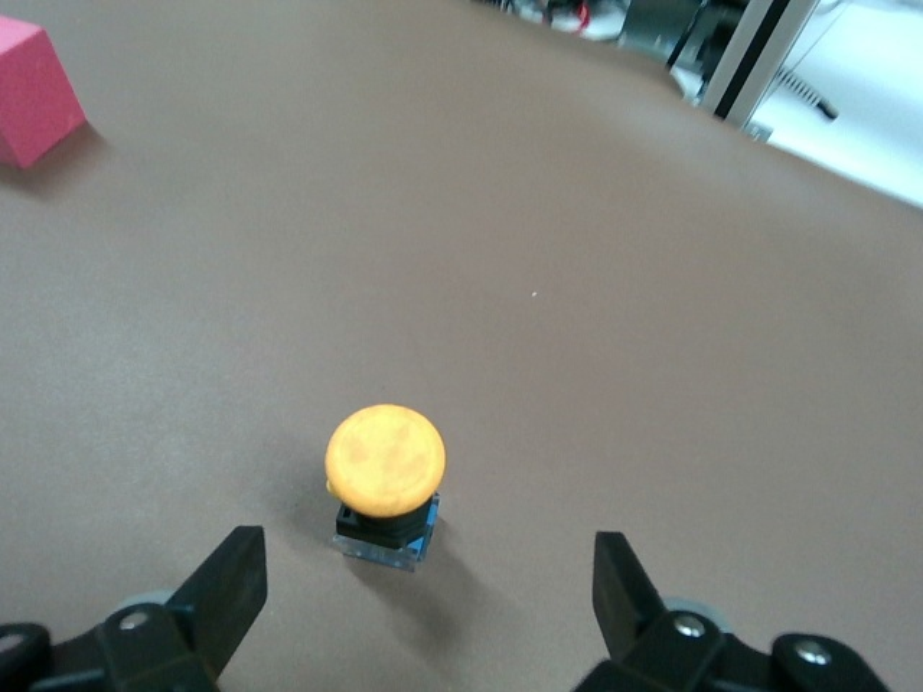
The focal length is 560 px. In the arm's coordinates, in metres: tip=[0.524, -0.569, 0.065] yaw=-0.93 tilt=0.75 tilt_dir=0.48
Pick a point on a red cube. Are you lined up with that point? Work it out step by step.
Red cube: pixel (39, 107)
Where the gripper would land if lowered straight down: (416, 616)
Gap right in the image ≈ -0.238 m
Gap up in the image ≈ 0.270 m
Image right, in the arm's axes = (cos(yaw), sin(yaw)) = (cos(-0.93), sin(-0.93)) = (0.598, -0.802)
Image up, in the arm's axes = (-sin(yaw), cos(yaw)) = (0.802, 0.598)
Move = gap right × image right + gap up × image up = -0.238 × (0.598, -0.802) + 0.270 × (0.802, 0.598) = (0.074, 0.352) m
Goal = tip + move = (0.524, -0.569) + (0.074, 0.352) = (0.598, -0.217) m
Length of the move = √(0.074² + 0.352²) = 0.360 m
Lined up (within 0.02 m)? 0.360 ≥ 0.02, so no
